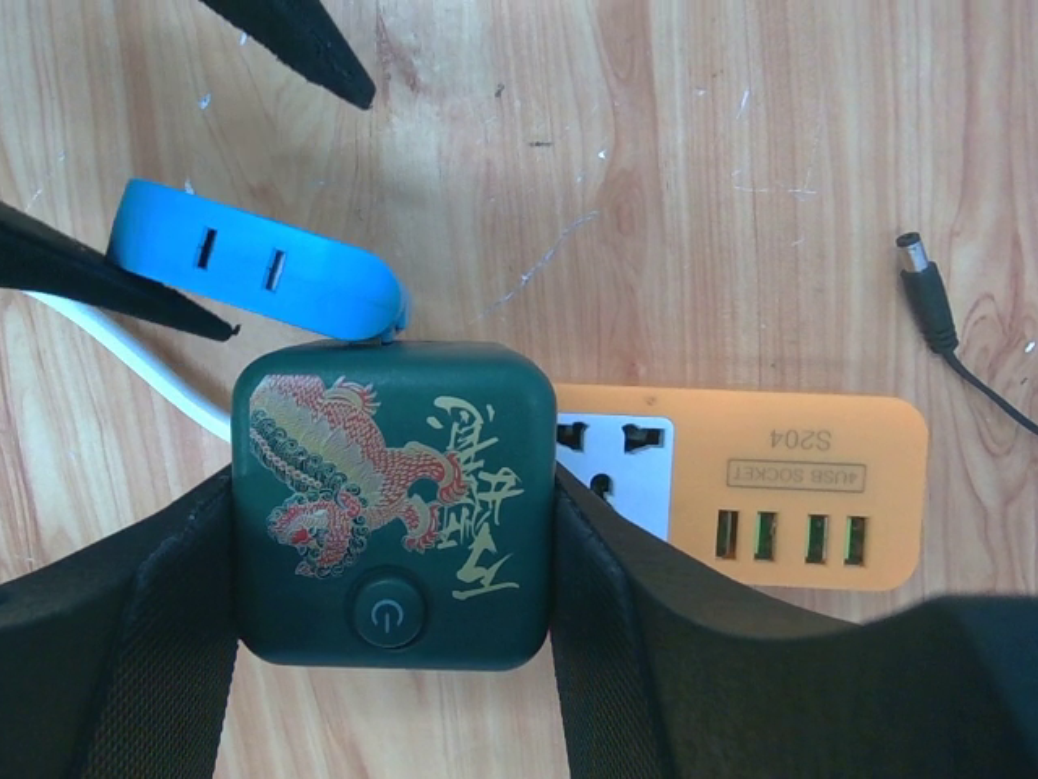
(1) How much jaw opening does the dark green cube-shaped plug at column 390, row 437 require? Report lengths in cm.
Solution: 5.4cm.
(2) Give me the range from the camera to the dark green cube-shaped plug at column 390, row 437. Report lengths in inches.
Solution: 4.7in.
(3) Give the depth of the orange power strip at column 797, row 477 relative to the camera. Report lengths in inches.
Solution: 6.8in.
